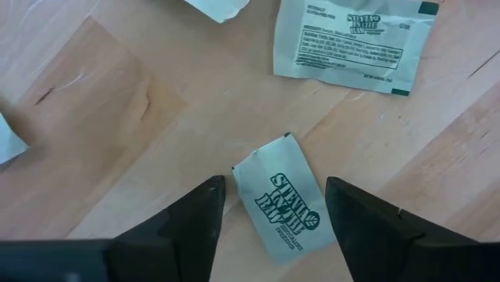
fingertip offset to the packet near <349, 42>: 26 mm to the right, then 58 mm up, then 4 mm forward
